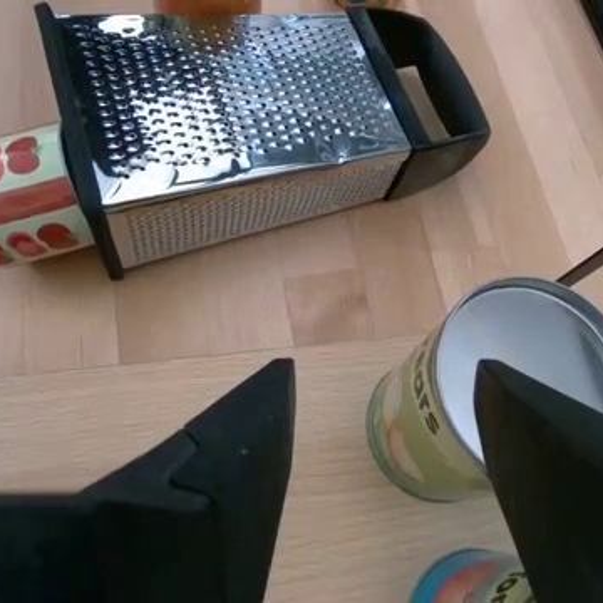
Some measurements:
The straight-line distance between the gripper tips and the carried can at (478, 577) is 4 inches.
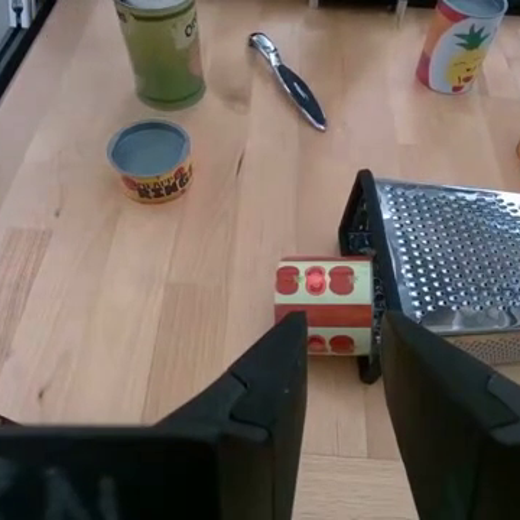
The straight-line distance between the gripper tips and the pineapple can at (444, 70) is 17 inches.
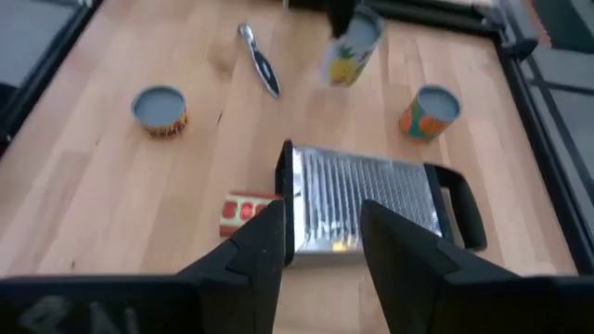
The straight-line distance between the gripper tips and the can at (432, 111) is 14 inches.
